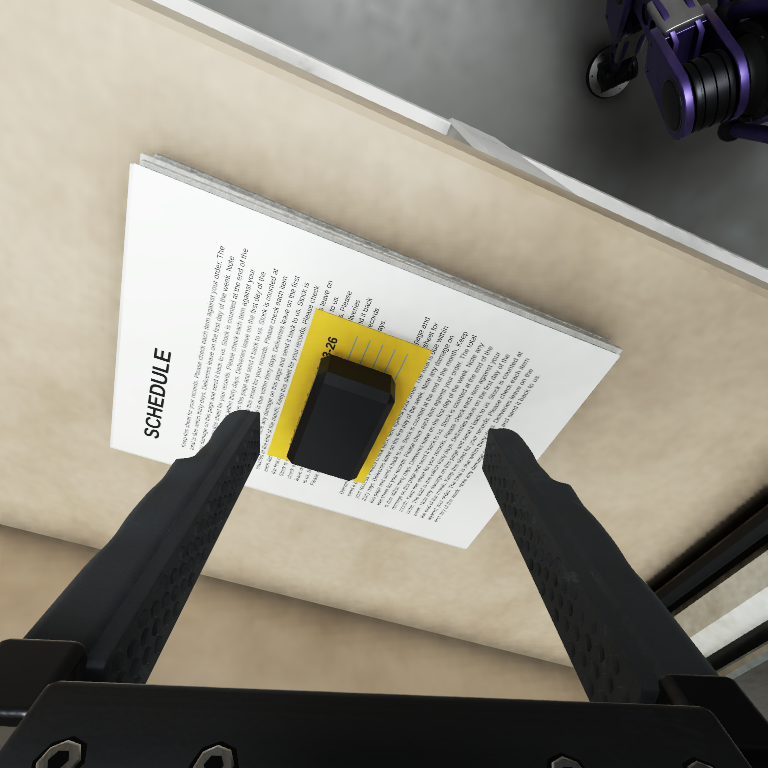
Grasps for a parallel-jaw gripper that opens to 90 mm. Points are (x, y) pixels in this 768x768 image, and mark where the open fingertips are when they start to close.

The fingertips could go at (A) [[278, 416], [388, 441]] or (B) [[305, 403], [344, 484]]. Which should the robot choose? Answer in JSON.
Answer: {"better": "A", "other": "finger_hits_object"}

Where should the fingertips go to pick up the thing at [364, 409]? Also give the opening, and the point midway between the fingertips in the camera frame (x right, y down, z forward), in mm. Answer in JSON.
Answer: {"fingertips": [[290, 391], [392, 425]], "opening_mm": 73, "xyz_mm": [-28, 17, 309]}

